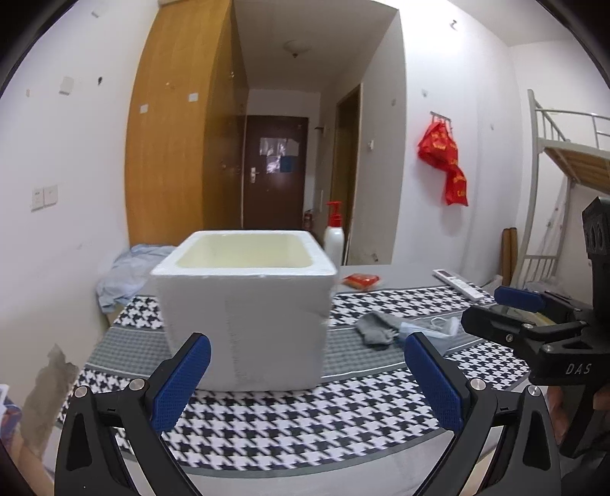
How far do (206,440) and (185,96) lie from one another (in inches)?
65.22

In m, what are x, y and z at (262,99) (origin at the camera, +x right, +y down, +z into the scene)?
(-0.757, -2.801, 3.195)

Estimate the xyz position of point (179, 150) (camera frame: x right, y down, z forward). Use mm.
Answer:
(-792, -717, 1179)

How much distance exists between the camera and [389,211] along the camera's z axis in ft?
5.205

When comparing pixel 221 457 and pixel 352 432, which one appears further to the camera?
pixel 352 432

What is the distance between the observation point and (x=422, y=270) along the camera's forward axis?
69.4cm

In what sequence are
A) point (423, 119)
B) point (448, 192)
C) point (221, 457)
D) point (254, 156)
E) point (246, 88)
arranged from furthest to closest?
1. point (254, 156)
2. point (246, 88)
3. point (448, 192)
4. point (423, 119)
5. point (221, 457)

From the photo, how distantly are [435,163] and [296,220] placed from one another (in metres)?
2.954

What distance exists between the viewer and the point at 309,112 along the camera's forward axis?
3408 millimetres

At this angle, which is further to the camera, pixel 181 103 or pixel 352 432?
pixel 181 103

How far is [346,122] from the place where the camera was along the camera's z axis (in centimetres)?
251.0

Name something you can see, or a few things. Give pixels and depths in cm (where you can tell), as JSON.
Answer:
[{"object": "pale blue face mask", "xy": [435, 328]}, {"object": "white foam box", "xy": [244, 305], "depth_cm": 21.1}, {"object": "white pump bottle", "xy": [334, 237], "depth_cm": 47.5}, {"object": "houndstooth cloth", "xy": [290, 424], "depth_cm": 22.0}, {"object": "grey sock", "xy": [378, 327], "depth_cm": 38.9}]

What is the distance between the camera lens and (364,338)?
1.174 ft

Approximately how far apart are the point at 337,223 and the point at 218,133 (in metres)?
1.641

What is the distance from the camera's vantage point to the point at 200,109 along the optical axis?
1.105 metres

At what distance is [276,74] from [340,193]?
6.795 ft

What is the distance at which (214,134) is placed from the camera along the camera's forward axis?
1.447 meters

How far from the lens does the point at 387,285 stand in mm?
576
